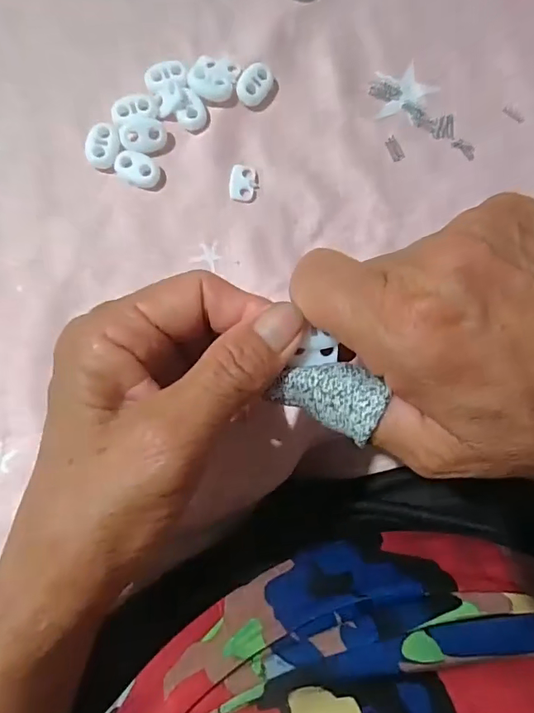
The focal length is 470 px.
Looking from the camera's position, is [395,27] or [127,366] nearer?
[127,366]

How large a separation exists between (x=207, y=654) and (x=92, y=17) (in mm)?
305

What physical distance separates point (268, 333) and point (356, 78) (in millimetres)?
176

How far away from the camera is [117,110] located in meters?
0.232

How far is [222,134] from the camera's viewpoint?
9.48 inches

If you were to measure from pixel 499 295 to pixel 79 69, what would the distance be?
0.764 feet

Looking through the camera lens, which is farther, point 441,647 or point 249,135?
point 249,135

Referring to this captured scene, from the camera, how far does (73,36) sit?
0.794 ft

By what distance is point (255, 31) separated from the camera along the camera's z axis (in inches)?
9.76

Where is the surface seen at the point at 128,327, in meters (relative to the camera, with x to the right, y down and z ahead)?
(-0.045, -0.009, 0.156)

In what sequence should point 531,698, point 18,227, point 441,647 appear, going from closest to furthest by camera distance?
point 531,698
point 441,647
point 18,227

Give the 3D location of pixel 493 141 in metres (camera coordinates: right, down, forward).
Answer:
(0.121, -0.115, 0.253)

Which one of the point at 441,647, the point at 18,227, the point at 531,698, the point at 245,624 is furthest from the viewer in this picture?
the point at 18,227

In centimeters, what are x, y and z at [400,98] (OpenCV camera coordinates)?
(7.1, -13.7, 25.2)

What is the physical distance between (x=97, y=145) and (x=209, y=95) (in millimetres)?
61

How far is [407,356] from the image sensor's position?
0.129 meters

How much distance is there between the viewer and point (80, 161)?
234 mm

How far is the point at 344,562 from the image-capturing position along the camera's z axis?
0.689ft

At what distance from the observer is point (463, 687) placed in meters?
0.148

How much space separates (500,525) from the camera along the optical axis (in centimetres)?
25.9

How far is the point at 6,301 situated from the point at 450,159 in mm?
235

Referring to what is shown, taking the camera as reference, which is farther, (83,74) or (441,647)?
(83,74)

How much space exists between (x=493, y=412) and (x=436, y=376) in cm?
1.9
